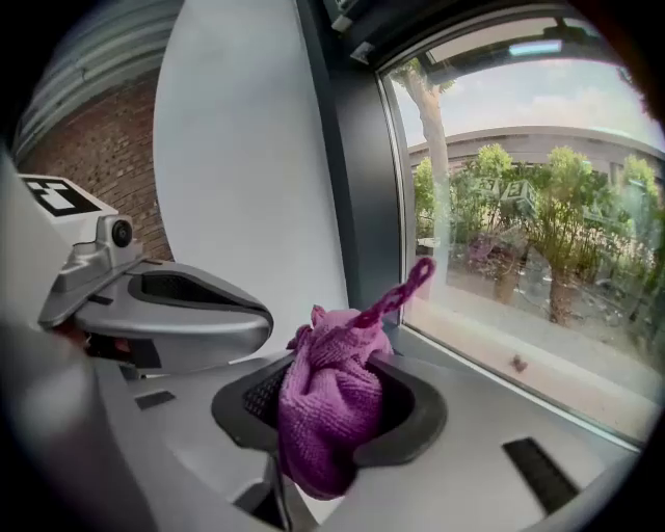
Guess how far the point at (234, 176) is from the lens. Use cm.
The z-distance from the camera to the point at (234, 176) is 16.9 cm.
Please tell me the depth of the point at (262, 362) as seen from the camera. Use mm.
In camera coordinates, the point at (262, 362) has a depth of 79 mm.
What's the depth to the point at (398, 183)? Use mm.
From the viewpoint of this photo, the point at (398, 183) is 256 mm away.
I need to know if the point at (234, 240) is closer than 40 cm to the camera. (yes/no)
yes
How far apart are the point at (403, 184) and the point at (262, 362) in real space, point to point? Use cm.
The point at (262, 362) lies at a distance from the point at (403, 184) of about 33.5 cm.
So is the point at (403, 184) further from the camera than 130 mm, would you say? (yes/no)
yes
